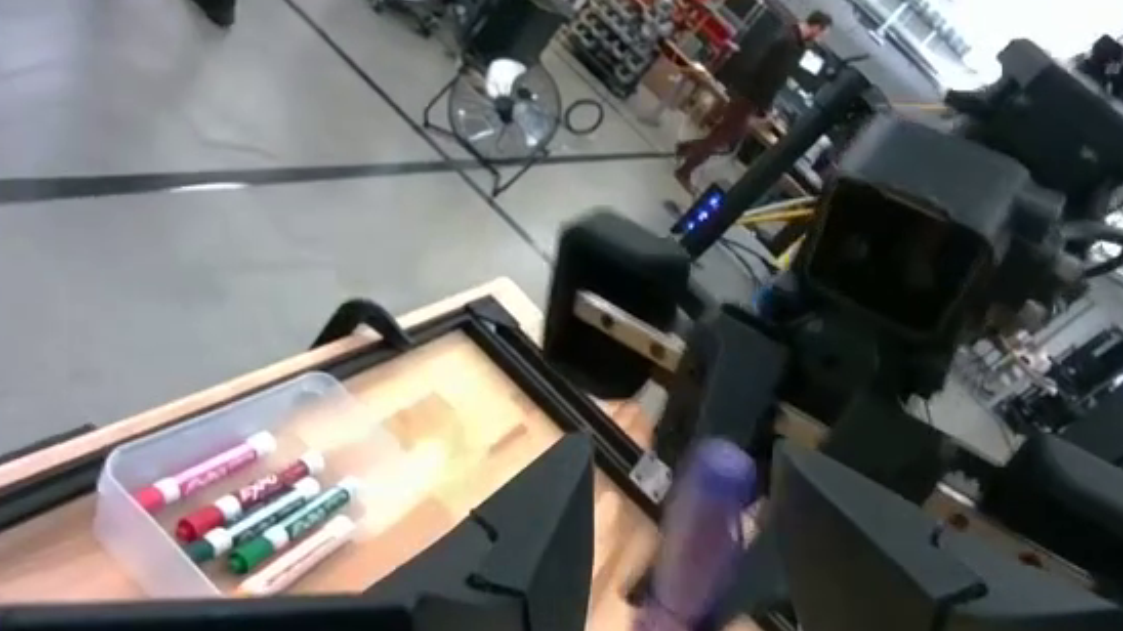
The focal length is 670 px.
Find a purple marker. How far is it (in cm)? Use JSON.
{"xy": [699, 552], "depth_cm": 14.5}
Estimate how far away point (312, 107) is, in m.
2.68
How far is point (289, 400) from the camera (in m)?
0.54
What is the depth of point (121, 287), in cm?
156.8
